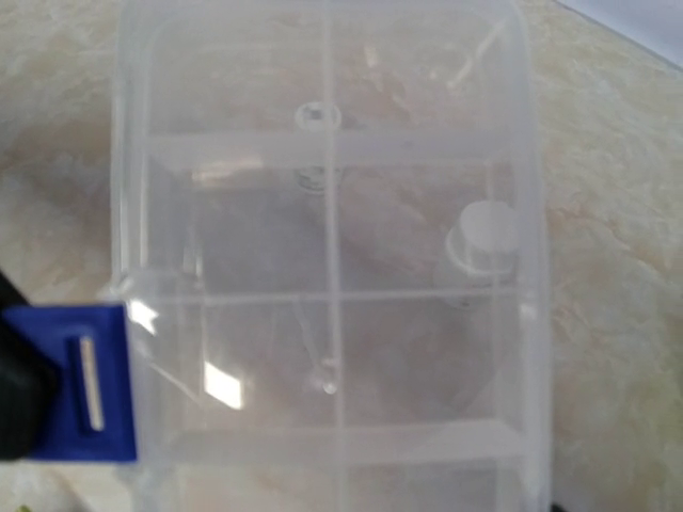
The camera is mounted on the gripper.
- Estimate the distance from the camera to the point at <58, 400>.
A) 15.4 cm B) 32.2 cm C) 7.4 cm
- C
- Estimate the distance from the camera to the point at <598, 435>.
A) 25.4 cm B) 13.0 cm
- A
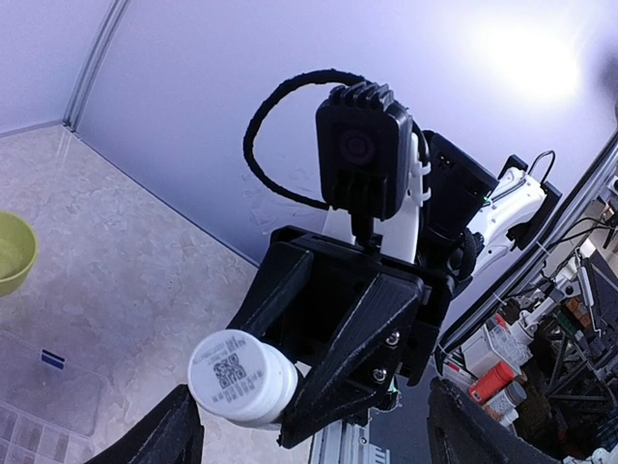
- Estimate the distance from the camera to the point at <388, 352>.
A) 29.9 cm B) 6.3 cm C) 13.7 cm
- C
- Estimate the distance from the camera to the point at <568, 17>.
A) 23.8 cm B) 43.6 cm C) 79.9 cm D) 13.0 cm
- B
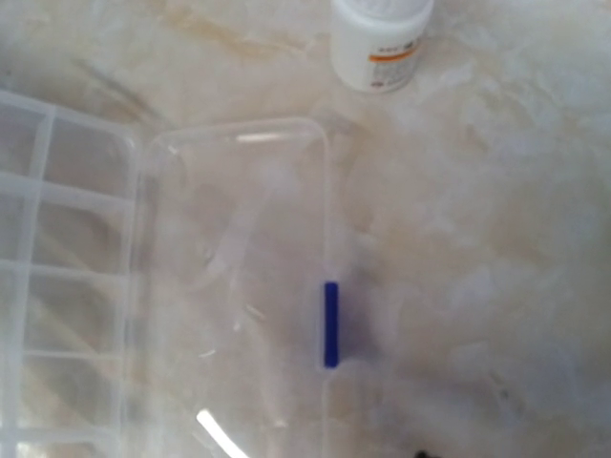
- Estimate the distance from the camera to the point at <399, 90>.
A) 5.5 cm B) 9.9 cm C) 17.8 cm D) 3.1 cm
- C
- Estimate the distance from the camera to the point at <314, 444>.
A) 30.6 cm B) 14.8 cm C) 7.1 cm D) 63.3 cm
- B
